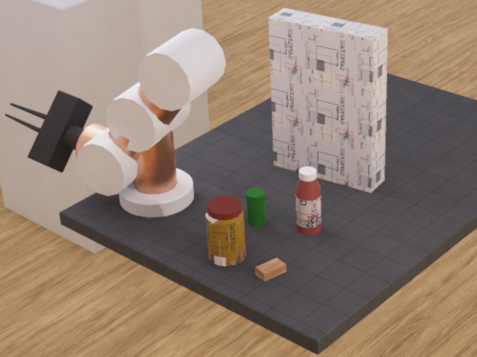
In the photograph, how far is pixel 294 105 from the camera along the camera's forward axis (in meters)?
2.12

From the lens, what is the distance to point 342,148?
6.884ft

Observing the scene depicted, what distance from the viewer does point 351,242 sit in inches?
77.35

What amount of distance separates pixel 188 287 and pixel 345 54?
502mm

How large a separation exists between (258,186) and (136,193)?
24.1 cm

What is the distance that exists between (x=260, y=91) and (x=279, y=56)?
2157 mm

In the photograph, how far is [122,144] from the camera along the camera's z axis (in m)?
2.02

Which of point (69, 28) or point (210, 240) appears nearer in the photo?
point (210, 240)

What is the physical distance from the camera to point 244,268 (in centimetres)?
191.0

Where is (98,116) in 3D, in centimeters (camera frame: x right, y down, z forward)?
(-39.5, -17.6, 315.1)

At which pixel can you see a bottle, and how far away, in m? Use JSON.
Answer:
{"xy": [308, 202], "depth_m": 1.959}

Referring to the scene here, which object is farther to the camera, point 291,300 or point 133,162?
point 133,162

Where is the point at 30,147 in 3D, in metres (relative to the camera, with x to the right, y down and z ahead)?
(-0.622, -0.092, 3.324)

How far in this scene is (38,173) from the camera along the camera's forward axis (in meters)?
3.35

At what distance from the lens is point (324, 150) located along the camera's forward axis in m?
2.13

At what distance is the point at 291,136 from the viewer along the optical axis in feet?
7.08

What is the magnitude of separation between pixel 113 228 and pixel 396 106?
72.7 centimetres

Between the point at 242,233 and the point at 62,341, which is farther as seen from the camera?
the point at 62,341

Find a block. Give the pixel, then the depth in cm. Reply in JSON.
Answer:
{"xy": [270, 269], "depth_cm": 187.5}
